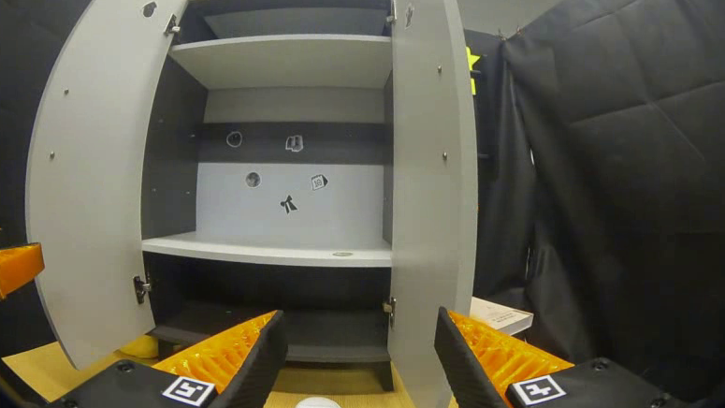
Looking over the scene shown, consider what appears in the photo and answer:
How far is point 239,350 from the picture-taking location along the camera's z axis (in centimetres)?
10.0

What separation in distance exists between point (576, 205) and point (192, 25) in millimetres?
1200

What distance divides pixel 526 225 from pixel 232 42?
111.4cm

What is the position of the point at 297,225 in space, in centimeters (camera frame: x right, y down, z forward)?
(-16.1, 6.0, 72.4)

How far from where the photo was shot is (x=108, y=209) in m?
0.338

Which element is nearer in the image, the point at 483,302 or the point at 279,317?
the point at 279,317

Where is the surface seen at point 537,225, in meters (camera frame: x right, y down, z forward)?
(0.651, 0.096, 0.979)

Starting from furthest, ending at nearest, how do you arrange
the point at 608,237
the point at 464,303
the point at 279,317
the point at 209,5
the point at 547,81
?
the point at 547,81, the point at 608,237, the point at 209,5, the point at 464,303, the point at 279,317

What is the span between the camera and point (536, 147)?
0.947 metres

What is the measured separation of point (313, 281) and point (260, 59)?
0.595 meters

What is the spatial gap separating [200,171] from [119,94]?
38.6 centimetres

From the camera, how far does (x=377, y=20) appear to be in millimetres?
588

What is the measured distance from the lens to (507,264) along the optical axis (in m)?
1.012

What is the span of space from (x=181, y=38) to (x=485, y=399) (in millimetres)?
742

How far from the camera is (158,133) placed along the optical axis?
0.478 meters

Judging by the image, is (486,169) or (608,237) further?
(486,169)

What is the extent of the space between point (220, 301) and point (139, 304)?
0.250 meters

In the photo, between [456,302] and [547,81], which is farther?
[547,81]

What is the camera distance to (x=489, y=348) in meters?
0.101

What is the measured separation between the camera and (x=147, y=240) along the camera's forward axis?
0.463m

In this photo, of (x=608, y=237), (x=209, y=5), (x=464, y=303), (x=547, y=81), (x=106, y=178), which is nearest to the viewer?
(x=464, y=303)

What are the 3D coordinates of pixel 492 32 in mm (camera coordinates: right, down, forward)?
(595, -875, 1051)

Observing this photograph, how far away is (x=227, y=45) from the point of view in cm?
46.8
